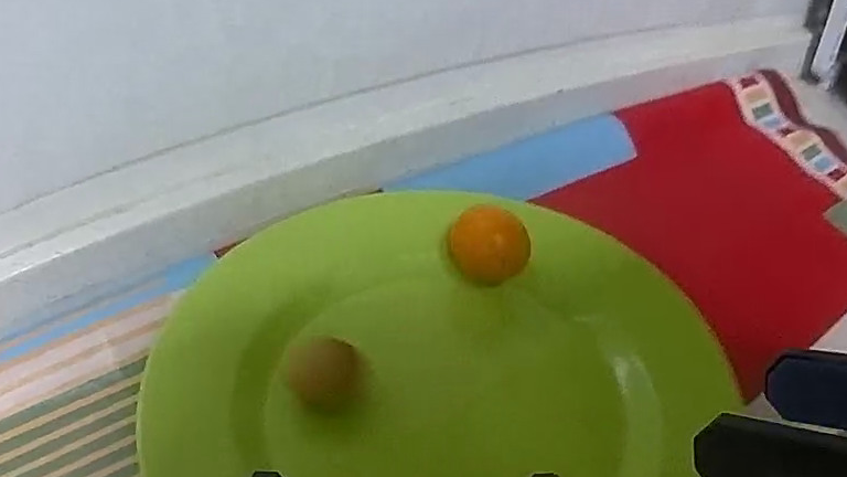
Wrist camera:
Suppose you trimmed away the right half of the picture. Would most of the green plate seen at [634, 410] remain?
a. yes
b. no
Answer: b.
Horizontally in the camera view, the space between the orange fruit seen at [491, 244] and the brownish fruit seen at [322, 371] lies on which side of the brownish fruit seen at [322, 371], right or left?
a. left
b. right
Answer: b.
Which has fewer pixel columns between it and the image's left edge: the orange fruit seen at [491, 244] or the brownish fruit seen at [322, 371]?
a. the brownish fruit
b. the orange fruit
Answer: a.
